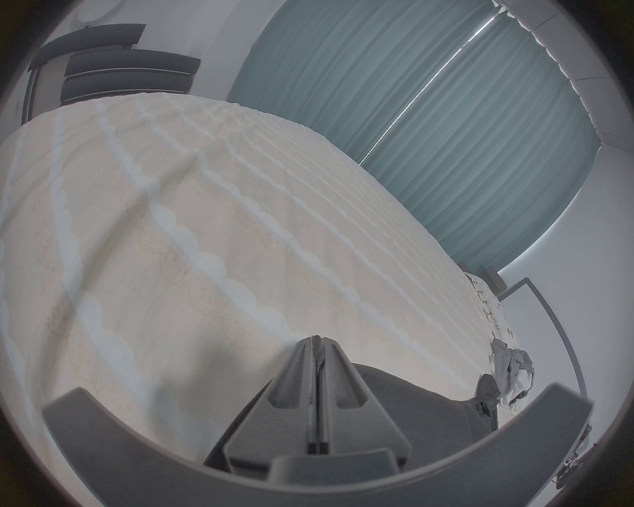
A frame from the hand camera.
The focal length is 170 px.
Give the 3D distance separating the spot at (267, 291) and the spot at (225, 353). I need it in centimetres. Approximately 5.1 centimetres
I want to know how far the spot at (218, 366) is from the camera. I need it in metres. Approximately 0.074 metres
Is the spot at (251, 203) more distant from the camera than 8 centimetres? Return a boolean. True
